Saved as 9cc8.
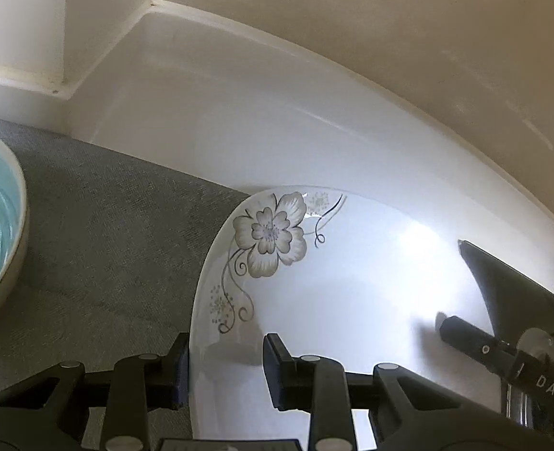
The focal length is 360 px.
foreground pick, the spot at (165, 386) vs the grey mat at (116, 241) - the spot at (165, 386)
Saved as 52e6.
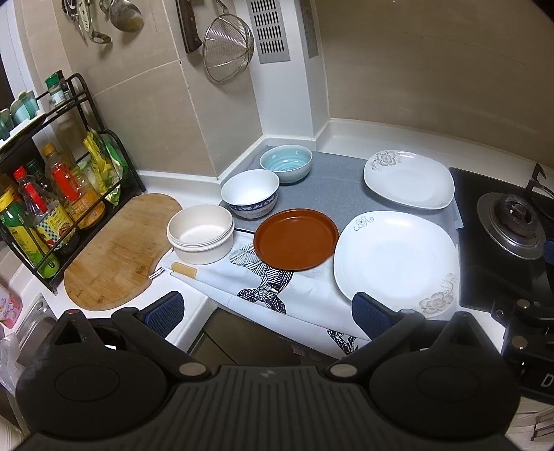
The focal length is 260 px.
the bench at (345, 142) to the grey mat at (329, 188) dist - 23.3 centimeters
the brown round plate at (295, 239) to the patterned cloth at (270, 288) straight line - 11.0 centimeters
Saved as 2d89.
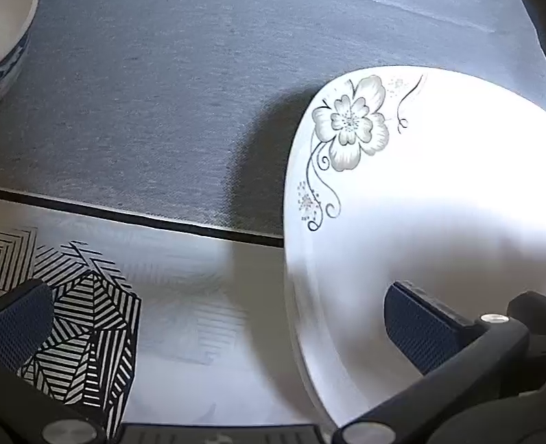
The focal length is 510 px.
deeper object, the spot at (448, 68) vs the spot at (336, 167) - the spot at (448, 68)
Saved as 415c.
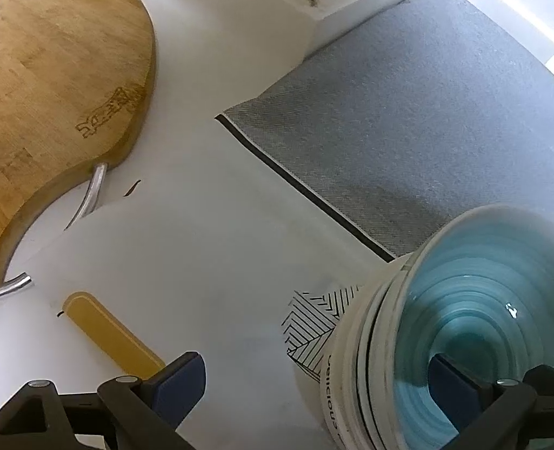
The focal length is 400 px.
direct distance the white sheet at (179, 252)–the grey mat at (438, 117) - 19.3 centimeters
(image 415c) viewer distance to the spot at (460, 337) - 16.6 centimeters
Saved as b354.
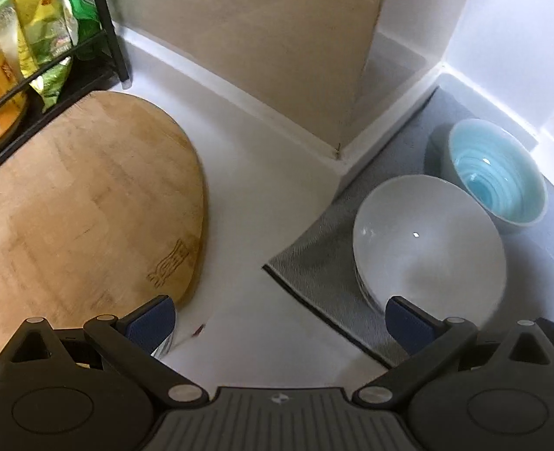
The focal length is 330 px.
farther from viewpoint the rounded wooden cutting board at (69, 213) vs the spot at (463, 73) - the spot at (463, 73)
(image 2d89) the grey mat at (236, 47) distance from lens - 29.6 centimeters
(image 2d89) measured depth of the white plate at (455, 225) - 27.7 centimeters
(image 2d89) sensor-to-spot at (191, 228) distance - 24.5 centimeters
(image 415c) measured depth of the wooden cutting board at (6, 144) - 19.6 centimeters
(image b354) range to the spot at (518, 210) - 26.0 centimeters
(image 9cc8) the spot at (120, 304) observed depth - 18.9 centimeters
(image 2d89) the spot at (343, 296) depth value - 23.8 centimeters
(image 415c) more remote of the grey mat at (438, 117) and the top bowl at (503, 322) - the grey mat
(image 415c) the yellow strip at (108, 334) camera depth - 17.0 centimeters
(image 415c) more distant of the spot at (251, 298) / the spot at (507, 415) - the spot at (251, 298)
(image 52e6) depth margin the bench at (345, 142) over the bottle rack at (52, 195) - 22.3 centimeters
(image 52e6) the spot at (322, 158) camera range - 63.8 centimeters
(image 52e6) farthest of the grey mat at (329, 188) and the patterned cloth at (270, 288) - the grey mat
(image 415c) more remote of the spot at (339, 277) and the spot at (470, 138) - the spot at (470, 138)
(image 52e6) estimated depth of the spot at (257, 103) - 63.0 centimeters
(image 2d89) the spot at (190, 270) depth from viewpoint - 23.7 centimeters
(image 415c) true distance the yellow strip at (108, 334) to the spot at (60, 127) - 12.2 centimeters
